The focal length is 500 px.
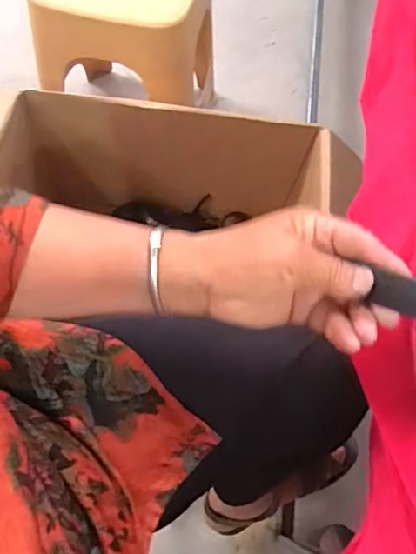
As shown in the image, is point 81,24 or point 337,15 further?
point 337,15

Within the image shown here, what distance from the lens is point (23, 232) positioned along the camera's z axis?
31.0 cm

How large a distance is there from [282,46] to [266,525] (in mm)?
1264

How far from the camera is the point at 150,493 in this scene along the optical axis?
0.414 m

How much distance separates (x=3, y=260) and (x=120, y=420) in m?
0.162

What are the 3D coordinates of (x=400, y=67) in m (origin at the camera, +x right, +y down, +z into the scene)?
(0.194, -0.213, 0.478)

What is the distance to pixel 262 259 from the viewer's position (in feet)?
0.954

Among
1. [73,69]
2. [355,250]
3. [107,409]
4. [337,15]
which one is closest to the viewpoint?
[355,250]

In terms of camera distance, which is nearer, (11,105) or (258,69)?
(11,105)

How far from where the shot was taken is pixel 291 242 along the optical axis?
0.964 ft

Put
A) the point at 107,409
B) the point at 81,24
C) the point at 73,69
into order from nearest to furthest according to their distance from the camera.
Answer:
the point at 107,409
the point at 81,24
the point at 73,69

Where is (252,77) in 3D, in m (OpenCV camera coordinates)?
(0.134, -0.605, 1.440)

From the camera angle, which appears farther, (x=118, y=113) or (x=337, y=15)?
(x=337, y=15)

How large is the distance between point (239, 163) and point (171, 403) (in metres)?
0.605

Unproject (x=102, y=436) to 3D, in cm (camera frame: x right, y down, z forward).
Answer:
(-7.9, 11.5, 39.9)

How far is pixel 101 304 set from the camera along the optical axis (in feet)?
1.083

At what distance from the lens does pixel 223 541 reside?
0.935m

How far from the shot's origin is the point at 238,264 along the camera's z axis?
29.7cm

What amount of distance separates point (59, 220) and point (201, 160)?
0.637m

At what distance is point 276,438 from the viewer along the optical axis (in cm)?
49.5

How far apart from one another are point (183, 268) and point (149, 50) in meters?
0.673

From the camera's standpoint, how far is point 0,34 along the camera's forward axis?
4.343 feet

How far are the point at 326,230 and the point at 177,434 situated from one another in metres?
0.207
